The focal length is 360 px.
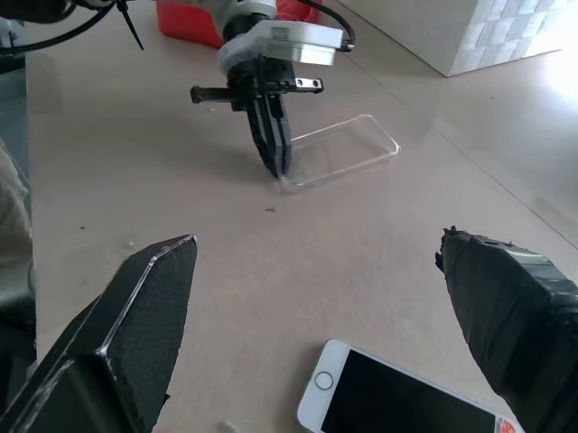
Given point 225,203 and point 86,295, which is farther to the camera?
point 225,203

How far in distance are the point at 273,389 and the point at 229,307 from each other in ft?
0.199

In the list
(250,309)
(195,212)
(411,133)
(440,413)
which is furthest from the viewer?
(411,133)

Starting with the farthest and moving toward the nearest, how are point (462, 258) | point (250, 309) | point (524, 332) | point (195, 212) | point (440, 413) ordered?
1. point (195, 212)
2. point (250, 309)
3. point (440, 413)
4. point (462, 258)
5. point (524, 332)

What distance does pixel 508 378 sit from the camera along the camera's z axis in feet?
0.235

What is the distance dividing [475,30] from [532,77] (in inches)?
3.89

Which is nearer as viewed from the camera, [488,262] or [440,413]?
[488,262]

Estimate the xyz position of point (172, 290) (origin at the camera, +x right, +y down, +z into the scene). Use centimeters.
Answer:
(-2.6, 1.7, 8.3)

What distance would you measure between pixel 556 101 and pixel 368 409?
1.351 feet

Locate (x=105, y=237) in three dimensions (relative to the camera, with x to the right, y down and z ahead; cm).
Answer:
(-14.0, 1.7, 27.8)

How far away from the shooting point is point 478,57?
0.436 metres

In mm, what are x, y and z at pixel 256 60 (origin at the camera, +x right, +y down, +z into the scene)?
(-23, -128, 292)

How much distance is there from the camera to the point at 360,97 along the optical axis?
40.7 centimetres

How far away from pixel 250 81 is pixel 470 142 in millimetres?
226

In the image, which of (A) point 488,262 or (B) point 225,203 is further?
(B) point 225,203

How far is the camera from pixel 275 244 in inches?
10.93

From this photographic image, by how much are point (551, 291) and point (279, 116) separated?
27.6 centimetres

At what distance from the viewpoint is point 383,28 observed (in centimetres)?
49.3

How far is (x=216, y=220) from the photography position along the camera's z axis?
29.2cm

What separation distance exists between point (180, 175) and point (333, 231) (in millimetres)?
149

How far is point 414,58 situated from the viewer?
0.458 m

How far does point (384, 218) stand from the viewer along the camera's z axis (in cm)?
29.2

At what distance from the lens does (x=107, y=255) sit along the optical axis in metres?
0.267
